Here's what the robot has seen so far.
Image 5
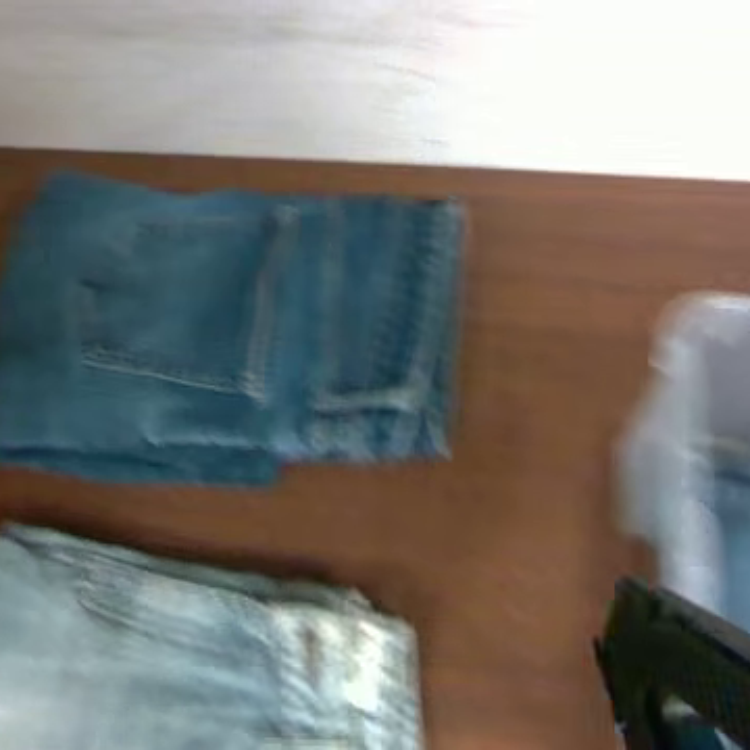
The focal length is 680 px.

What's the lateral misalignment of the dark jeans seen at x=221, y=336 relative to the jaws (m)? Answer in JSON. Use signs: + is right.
{"right_m": -0.042}
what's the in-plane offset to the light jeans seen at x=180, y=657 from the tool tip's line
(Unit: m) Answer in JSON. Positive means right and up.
{"right_m": -0.059, "up_m": -0.241}
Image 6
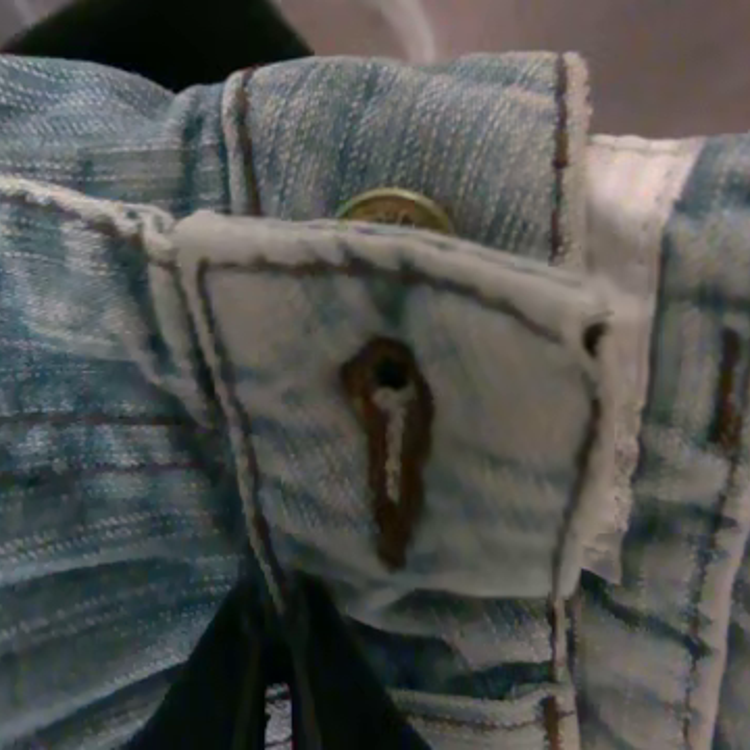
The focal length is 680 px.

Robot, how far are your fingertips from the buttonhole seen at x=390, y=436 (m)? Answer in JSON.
{"value_m": 0.034}
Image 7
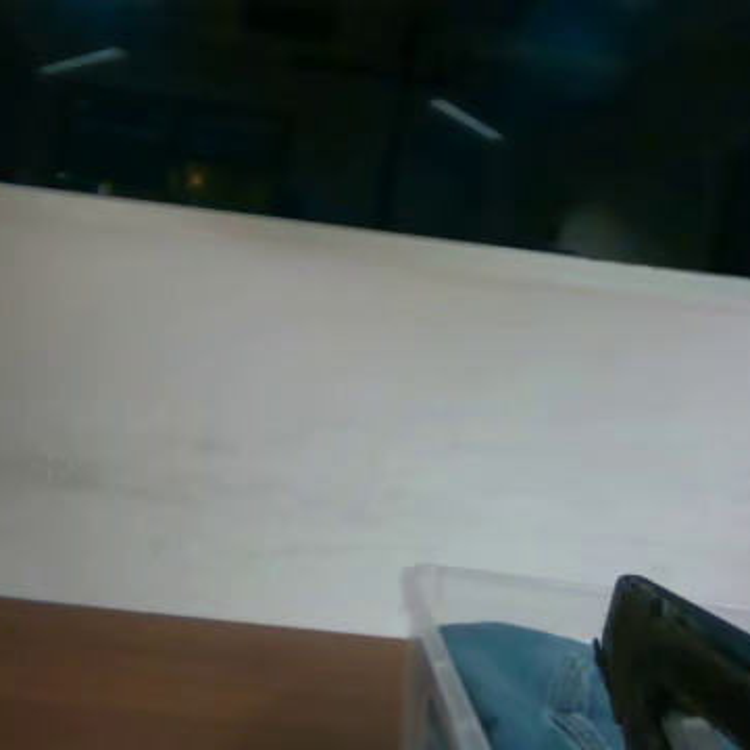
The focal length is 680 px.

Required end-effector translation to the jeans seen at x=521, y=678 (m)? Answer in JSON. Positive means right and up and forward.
{"right_m": 0.139, "up_m": -0.258, "forward_m": 0.204}
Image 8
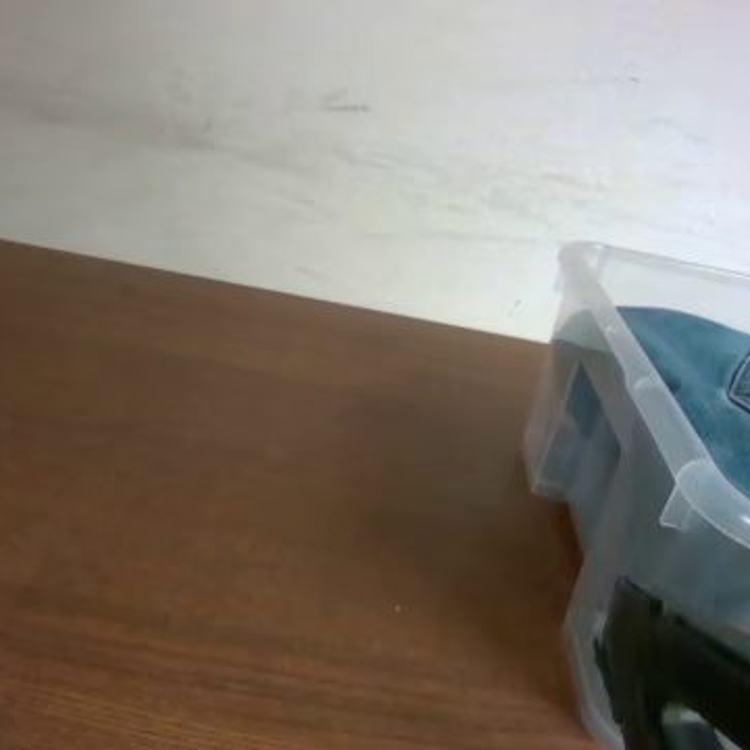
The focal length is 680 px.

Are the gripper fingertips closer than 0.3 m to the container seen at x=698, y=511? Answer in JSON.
{"value": true}
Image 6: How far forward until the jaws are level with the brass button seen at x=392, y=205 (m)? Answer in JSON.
{"value_m": 0.006}
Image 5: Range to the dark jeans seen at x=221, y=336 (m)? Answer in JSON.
{"value_m": 0.462}
